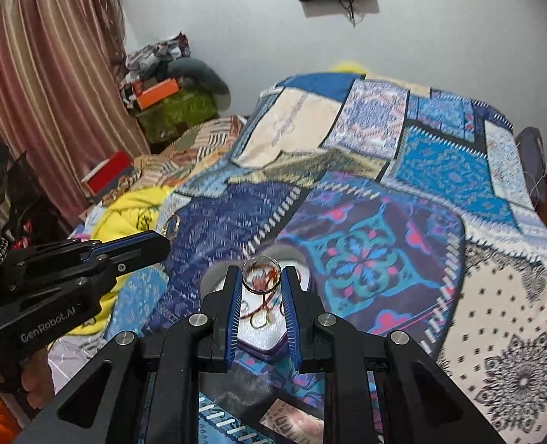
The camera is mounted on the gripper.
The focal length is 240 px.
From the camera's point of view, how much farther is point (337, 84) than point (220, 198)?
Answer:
23.3 cm
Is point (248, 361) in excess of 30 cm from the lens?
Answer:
no
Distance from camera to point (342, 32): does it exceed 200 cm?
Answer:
no
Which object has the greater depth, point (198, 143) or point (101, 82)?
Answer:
point (101, 82)
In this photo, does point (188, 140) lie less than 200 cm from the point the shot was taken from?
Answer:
yes
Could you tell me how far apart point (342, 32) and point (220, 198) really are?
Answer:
123.7 cm
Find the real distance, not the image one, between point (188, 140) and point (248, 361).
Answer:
109.5 cm
